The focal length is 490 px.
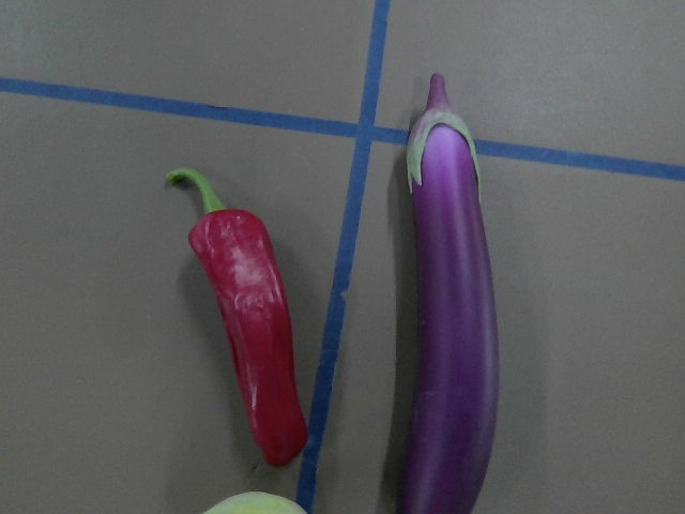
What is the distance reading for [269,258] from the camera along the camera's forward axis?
0.264m

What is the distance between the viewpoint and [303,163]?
30.6cm

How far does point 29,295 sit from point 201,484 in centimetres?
15.1

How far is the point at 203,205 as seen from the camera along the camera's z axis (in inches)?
11.88

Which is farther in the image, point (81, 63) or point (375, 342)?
point (81, 63)

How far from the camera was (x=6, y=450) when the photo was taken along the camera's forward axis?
0.274m

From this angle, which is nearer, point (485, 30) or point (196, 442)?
point (196, 442)

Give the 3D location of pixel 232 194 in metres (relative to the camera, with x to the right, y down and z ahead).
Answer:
(-0.067, -0.037, 0.303)

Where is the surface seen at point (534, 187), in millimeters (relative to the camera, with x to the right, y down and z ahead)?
(116, -41, 298)

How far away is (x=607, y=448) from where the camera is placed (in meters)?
0.265

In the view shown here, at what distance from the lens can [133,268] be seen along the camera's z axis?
0.967 feet

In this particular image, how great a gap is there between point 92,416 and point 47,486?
43 millimetres

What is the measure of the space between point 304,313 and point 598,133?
0.694 feet

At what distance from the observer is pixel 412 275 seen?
0.289 m

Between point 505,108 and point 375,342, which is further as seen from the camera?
point 505,108

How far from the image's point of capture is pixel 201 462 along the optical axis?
0.269m

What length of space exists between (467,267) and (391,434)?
0.100m

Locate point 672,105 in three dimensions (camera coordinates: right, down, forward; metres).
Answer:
(0.206, -0.093, 0.307)

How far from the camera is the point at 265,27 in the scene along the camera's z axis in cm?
32.8

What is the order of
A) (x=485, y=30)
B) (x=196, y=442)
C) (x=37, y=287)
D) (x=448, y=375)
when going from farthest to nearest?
1. (x=485, y=30)
2. (x=37, y=287)
3. (x=196, y=442)
4. (x=448, y=375)

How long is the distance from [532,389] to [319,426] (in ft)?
0.392

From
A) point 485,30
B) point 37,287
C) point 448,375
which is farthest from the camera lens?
point 485,30

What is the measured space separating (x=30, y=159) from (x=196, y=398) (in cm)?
18.7
